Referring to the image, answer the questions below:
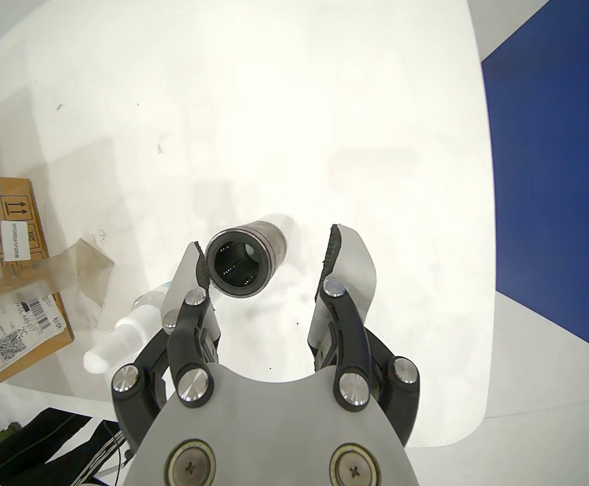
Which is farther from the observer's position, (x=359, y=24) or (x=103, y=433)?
(x=103, y=433)

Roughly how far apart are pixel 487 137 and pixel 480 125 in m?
0.012

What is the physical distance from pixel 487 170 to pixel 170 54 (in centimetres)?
31.8

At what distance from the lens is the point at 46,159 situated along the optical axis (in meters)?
0.261

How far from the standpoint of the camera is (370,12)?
0.174 metres

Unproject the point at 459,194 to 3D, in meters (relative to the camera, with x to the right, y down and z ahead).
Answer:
(0.151, -0.037, 0.182)

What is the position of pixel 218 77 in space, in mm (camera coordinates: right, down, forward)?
(-64, -154, 206)

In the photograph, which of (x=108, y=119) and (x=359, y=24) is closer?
(x=359, y=24)

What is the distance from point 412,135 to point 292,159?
10.7cm

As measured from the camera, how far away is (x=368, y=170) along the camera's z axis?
0.194 metres

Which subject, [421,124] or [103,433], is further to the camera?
[103,433]

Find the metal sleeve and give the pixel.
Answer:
(246, 258)

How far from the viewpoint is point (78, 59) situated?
0.232m

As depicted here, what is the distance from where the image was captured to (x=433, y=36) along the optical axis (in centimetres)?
16.7

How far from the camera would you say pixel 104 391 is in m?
0.300

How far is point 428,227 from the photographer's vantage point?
7.52 inches

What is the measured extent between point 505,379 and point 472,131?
1169 millimetres

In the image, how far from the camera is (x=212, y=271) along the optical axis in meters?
0.159
